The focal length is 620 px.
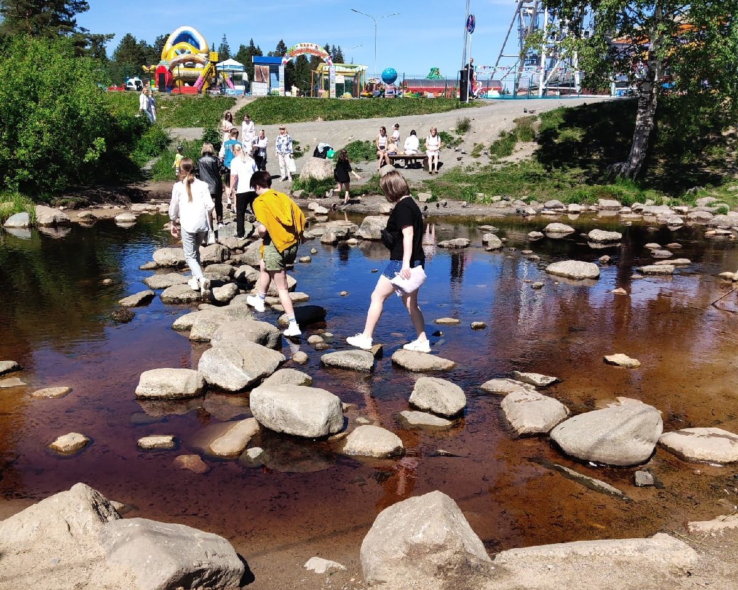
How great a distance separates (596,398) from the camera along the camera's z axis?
6672 mm

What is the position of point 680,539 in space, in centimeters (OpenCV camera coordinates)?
(215, 169, 431)

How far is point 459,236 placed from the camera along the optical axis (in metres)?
16.3

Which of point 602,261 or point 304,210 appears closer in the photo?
point 602,261

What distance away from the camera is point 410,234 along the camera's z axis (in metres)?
7.20

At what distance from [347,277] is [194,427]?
617cm

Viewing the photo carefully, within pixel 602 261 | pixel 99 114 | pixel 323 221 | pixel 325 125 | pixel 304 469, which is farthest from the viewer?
pixel 325 125

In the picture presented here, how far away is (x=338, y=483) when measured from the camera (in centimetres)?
507

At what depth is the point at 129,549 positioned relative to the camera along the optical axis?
3512 millimetres

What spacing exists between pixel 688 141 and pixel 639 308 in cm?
1753

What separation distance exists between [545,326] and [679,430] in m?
3.35

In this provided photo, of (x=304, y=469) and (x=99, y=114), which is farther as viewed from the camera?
(x=99, y=114)

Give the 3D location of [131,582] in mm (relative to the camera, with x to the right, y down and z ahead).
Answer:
(-1286, 1553, 3379)

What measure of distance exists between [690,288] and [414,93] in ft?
158

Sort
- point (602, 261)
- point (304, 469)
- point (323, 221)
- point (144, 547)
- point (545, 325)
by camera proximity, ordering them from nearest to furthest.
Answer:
point (144, 547) < point (304, 469) < point (545, 325) < point (602, 261) < point (323, 221)

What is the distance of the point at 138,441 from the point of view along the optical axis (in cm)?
566

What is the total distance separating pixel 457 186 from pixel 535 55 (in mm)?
27925

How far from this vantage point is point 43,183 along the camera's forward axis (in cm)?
1984

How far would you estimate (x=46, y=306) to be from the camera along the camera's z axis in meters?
9.75

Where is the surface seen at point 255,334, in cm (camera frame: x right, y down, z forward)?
(-138, 48, 762)

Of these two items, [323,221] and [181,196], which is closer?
[181,196]

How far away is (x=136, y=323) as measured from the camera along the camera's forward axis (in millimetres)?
8992

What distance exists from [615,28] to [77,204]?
1856 centimetres
